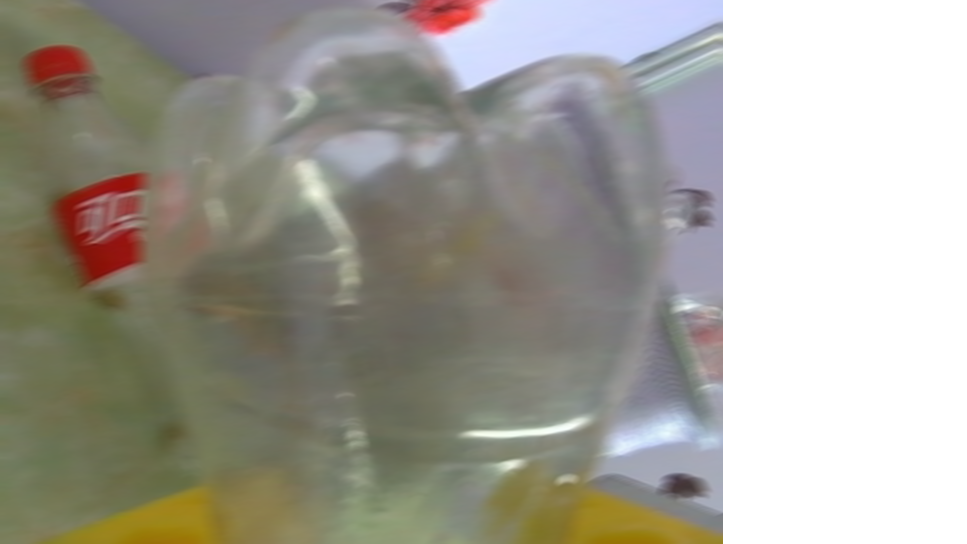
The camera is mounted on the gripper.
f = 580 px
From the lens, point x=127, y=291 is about 35cm away.
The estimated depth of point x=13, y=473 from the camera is 25cm.
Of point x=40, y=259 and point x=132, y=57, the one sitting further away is point x=132, y=57.
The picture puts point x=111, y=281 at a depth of 31cm.
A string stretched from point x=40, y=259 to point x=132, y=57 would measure 21cm.
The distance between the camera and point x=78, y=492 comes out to 28cm.
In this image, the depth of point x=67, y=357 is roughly 30cm.
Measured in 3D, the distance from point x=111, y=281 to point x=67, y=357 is 4cm.
